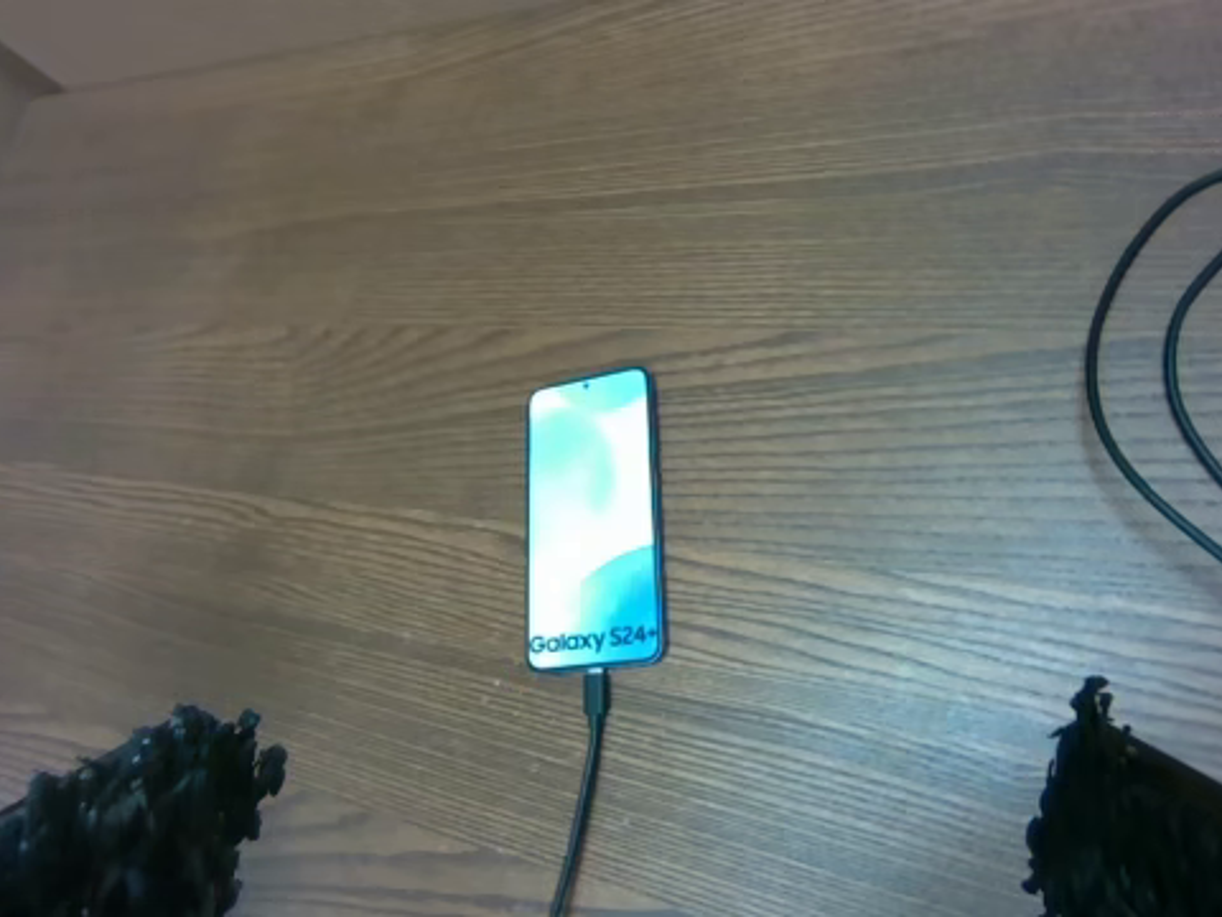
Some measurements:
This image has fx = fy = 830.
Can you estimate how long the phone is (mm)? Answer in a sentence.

It's about 156 mm long.

